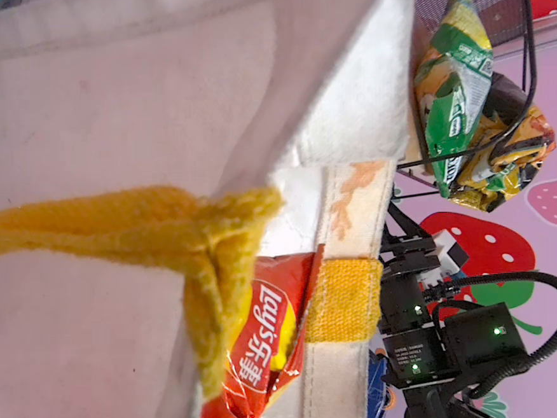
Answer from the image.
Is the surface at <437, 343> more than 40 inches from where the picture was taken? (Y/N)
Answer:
N
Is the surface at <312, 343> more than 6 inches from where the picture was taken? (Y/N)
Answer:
Y
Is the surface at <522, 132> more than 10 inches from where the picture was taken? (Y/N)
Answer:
Y
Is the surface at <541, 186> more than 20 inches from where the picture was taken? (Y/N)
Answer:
Y
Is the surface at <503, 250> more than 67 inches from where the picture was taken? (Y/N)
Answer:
N
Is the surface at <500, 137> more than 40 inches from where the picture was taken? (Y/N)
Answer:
N
